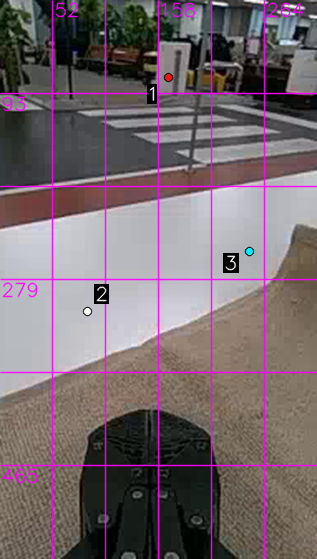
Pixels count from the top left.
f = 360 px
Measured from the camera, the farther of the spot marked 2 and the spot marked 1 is the spot marked 1.
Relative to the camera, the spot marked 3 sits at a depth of 16.6 inches.
